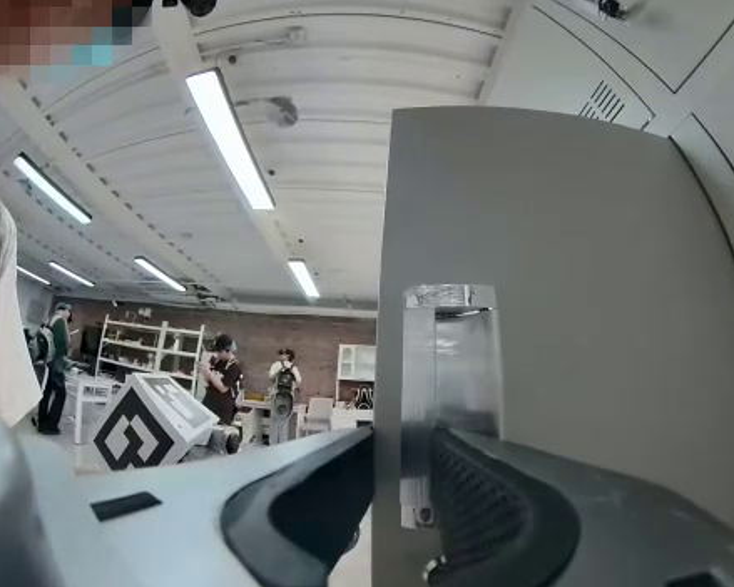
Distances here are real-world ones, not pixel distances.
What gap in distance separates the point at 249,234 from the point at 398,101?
7.994 feet

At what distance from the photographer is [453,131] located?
0.141 meters

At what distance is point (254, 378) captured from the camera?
183.49 inches

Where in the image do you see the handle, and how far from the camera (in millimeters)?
(450, 380), 102 millimeters

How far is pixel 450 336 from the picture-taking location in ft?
0.352

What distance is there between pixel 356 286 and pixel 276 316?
1.843 meters

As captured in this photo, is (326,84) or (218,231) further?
(218,231)

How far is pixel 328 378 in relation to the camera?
4.586 m

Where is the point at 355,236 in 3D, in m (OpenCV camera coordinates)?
(-0.148, -0.690, 3.047)

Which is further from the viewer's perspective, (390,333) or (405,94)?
(405,94)

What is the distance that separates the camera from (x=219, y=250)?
3489 mm

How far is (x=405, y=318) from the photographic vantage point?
0.117 m

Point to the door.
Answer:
(569,316)

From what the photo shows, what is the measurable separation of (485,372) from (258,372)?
209.40 inches

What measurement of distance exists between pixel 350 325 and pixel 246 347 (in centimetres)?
215.8

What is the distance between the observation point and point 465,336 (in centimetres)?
10.5

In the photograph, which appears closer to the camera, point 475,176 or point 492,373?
point 492,373

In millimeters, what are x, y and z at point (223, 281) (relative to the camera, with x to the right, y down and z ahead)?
(-2714, -237, 4529)

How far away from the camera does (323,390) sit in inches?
178.18
